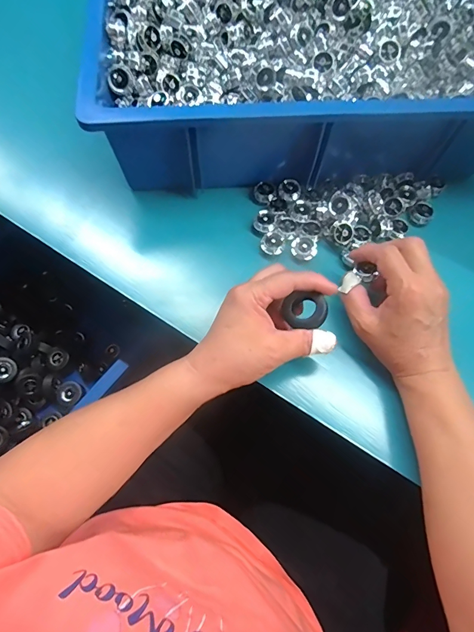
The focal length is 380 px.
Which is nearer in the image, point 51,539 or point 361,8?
point 51,539

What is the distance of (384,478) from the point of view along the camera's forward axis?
47.0 centimetres

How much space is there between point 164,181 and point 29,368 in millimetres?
361

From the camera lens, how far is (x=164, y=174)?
40.9cm

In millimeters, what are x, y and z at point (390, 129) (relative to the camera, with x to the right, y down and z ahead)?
(149, -181, 366)

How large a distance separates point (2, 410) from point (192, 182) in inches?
17.34

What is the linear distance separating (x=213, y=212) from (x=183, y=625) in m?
0.378

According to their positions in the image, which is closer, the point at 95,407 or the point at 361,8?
the point at 95,407

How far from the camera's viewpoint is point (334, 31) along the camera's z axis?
0.403 m

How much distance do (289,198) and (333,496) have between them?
0.382 meters

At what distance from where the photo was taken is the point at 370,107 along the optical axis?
34.3cm

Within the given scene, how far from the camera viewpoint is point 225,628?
0.259 metres

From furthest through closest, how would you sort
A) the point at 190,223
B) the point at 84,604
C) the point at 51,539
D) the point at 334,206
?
the point at 190,223
the point at 334,206
the point at 51,539
the point at 84,604

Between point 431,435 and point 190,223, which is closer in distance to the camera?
point 431,435

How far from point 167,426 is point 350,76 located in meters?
0.373

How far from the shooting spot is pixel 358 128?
0.360 m

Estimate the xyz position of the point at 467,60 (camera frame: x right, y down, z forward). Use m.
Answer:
(0.254, -0.281, 0.415)

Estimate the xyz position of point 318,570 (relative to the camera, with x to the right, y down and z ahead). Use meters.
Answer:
(0.098, 0.305, 0.453)

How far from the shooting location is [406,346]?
1.032 ft

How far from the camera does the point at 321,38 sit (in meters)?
0.381

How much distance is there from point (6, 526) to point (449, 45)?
607 mm

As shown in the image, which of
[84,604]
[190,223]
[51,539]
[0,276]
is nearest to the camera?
[84,604]

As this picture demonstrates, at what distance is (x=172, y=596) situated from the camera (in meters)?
0.263
